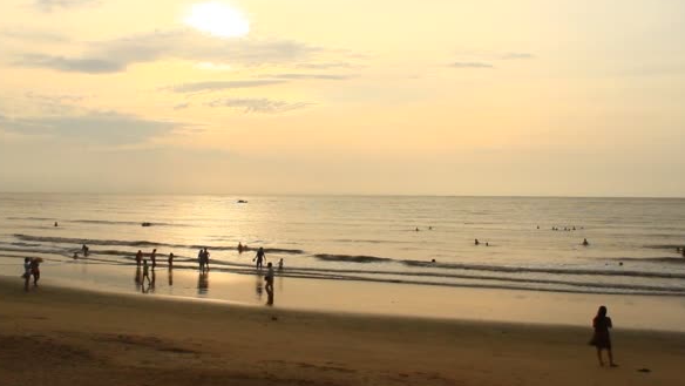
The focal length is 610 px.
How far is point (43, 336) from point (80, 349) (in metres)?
1.71

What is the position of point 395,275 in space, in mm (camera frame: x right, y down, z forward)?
(3162, 4870, 36204)

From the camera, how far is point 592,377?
13613mm

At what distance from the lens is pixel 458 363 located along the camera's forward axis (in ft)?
47.7

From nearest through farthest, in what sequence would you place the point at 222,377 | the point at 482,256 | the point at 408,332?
the point at 222,377
the point at 408,332
the point at 482,256

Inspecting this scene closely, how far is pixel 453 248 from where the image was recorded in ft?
194

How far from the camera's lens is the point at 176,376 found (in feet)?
36.9

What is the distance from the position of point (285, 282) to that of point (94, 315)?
42.2ft

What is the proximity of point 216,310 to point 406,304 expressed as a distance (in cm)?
780

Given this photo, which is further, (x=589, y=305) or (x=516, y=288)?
(x=516, y=288)

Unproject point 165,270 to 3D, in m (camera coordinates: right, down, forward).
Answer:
(-10.52, 4.62, 36.42)

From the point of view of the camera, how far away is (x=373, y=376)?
12169 mm

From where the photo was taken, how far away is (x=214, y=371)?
1176 cm

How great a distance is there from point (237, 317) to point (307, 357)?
21.7ft

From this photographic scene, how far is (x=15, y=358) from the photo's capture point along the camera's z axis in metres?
11.7

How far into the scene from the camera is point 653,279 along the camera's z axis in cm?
3592

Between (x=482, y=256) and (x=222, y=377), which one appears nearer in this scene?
(x=222, y=377)

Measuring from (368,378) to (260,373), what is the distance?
6.87ft

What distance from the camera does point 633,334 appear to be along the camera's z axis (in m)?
19.1

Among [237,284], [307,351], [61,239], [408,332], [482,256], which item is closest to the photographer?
[307,351]

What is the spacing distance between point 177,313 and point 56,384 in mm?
10620

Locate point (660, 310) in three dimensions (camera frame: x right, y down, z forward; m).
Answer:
(12.76, 4.70, 24.47)

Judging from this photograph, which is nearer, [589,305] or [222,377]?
[222,377]
